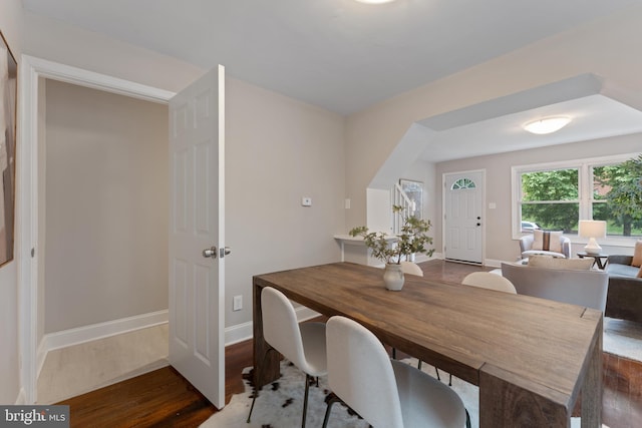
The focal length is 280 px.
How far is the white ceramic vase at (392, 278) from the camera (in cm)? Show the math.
Edge pixels: (394, 262), (394, 291)
Actual size ≈ 15.2 cm
Apparent size = 291 − 262 = 29 px
Depth = focal length × actual size ÷ apparent size = 280 × 15.2 ÷ 29 = 146.8 cm
